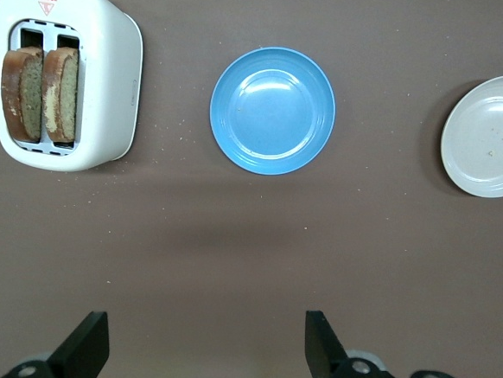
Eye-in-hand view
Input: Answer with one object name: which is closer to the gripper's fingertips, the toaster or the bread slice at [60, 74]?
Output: The bread slice
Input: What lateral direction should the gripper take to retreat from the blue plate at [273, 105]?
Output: Left
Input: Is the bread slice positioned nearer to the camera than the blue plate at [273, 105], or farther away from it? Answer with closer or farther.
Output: Closer
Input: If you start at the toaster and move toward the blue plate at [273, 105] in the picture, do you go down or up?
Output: Down
